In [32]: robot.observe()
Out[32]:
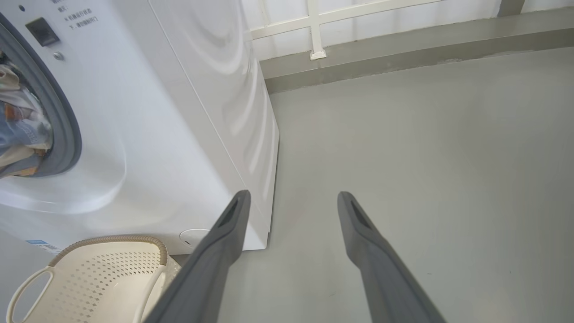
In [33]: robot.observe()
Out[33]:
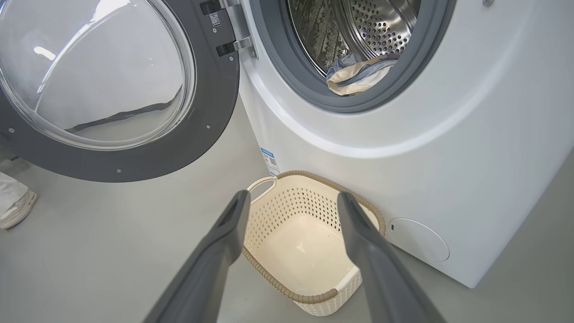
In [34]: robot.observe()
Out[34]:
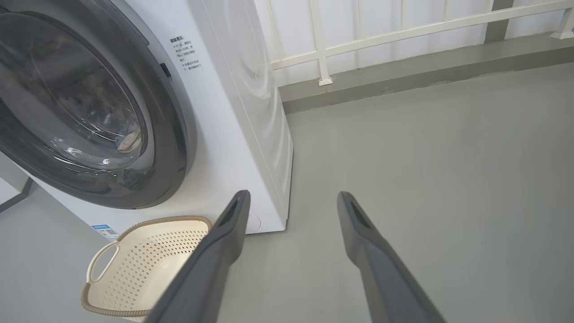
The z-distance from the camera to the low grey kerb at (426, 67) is 0.996 m.
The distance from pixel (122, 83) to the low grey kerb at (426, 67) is 1.168 m.
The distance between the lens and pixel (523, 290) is 0.342 m.
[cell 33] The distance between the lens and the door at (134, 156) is 0.451 m.
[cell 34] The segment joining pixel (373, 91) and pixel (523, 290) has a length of 0.883 m.
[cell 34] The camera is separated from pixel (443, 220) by 0.489 m.
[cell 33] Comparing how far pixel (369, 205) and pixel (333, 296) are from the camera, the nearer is pixel (333, 296).
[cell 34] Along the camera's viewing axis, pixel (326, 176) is 0.718 m out.
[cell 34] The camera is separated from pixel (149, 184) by 0.426 m.
